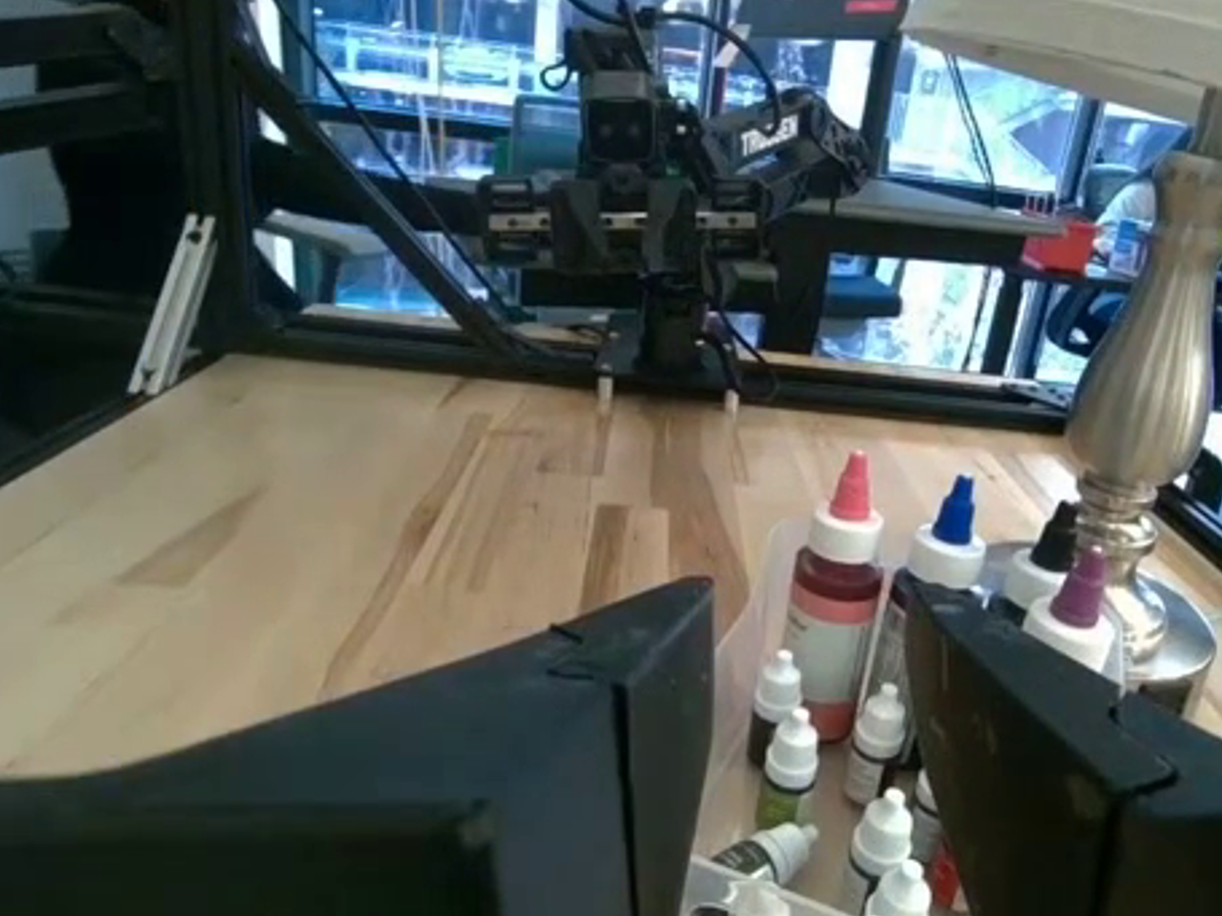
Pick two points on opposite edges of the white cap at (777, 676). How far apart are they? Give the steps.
Real size ≈ 2.5 cm
Edge pixels: (777, 651), (777, 721)
Size in pixels = 721 − 651 = 70 px
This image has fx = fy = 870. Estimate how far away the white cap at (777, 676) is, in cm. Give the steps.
Depth = focal length × real size / size in pixels = 870 × 2.5 / 70 = 31.1 cm
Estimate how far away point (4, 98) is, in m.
0.676
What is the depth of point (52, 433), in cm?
51.7
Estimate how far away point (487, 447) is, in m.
0.594
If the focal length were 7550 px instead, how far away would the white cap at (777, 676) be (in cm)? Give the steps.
Depth = focal length × real size / size in pixels = 7550 × 2.5 / 70 = 269.6 cm
